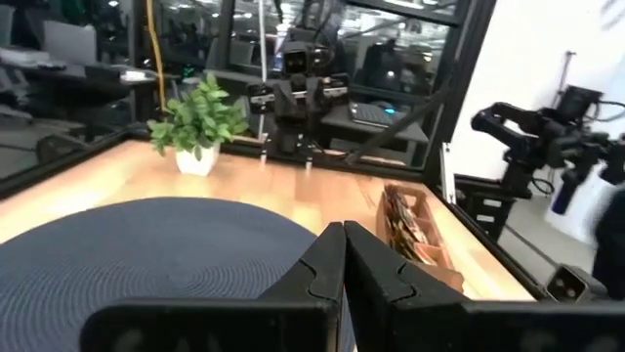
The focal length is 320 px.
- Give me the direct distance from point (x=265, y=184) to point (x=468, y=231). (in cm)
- 39.7 cm
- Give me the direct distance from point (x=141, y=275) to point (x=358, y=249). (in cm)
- 32.8 cm
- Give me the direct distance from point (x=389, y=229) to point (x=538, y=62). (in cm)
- 338.6 cm
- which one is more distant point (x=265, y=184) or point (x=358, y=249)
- Point (x=265, y=184)
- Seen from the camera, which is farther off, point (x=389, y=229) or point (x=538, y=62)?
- Point (x=538, y=62)
